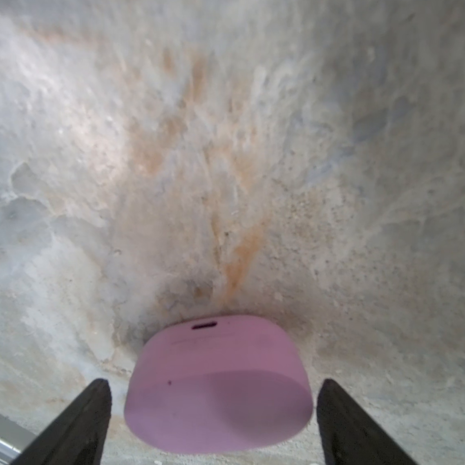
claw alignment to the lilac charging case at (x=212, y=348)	0.0 inches right, 0.9 inches up
